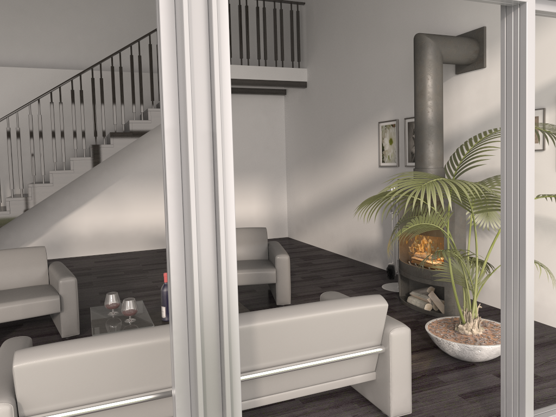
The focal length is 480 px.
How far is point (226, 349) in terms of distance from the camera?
5.56ft

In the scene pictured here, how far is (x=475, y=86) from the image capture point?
4711mm

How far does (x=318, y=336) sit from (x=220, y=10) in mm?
1653

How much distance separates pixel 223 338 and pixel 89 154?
684cm

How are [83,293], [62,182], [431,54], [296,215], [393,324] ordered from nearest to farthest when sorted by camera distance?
[393,324] < [431,54] < [83,293] < [62,182] < [296,215]

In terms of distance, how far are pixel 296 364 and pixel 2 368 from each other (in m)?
1.38

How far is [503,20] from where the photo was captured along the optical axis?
2.36 m

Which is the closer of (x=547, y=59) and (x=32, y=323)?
(x=547, y=59)

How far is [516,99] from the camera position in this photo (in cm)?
231

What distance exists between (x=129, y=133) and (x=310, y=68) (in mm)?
3104

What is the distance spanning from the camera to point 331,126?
7.42 m

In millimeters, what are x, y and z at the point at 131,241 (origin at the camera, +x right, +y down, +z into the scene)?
(-2478, 868, 8117)

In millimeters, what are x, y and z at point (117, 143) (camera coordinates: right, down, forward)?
(-2350, -675, 7024)

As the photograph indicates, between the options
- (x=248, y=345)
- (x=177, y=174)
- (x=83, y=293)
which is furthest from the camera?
(x=83, y=293)

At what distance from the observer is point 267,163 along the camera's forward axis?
29.5 ft

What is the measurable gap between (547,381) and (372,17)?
4.73 m

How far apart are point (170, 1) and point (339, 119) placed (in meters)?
5.65

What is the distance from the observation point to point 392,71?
5.93 m

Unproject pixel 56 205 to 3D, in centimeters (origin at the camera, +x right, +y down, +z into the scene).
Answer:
(-353, 25, 765)

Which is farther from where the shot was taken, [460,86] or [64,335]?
[460,86]

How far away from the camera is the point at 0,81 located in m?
7.29

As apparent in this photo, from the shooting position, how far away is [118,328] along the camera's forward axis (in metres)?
3.27

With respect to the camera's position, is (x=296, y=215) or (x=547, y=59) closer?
(x=547, y=59)
